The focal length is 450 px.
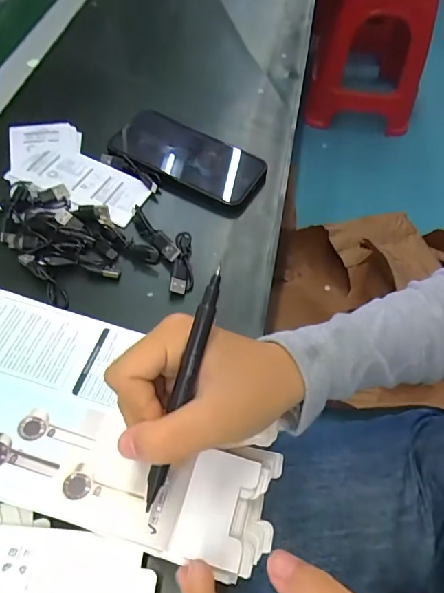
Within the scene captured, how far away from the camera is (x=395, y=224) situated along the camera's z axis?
1.21 metres

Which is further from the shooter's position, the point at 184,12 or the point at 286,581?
the point at 184,12

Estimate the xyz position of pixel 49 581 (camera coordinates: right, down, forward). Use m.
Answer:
(-0.090, 0.148, 0.234)

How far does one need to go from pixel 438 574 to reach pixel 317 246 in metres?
0.94

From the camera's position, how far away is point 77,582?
0.23m

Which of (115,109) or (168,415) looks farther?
(115,109)

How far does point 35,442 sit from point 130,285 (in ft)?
0.49

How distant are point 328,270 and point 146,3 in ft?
2.54

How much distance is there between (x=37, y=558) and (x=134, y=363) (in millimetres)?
126

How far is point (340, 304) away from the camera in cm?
119.4

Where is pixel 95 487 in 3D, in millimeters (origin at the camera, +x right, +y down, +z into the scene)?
(-69, 103, 244)

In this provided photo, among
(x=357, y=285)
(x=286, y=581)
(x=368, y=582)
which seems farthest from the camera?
(x=357, y=285)

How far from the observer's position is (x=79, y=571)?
238mm

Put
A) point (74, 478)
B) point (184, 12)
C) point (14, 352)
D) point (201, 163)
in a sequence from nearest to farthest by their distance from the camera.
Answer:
point (74, 478) → point (14, 352) → point (201, 163) → point (184, 12)

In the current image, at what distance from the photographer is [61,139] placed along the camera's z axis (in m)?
0.45

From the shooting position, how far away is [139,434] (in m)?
0.21

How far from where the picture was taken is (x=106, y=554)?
0.800ft

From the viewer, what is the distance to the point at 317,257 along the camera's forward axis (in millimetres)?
1240

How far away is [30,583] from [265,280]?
259 mm

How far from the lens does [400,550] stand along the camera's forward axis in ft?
1.19

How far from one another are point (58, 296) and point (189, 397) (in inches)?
7.32

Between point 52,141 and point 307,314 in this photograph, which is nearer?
point 52,141

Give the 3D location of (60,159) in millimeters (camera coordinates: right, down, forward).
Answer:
(-155, -132, 433)
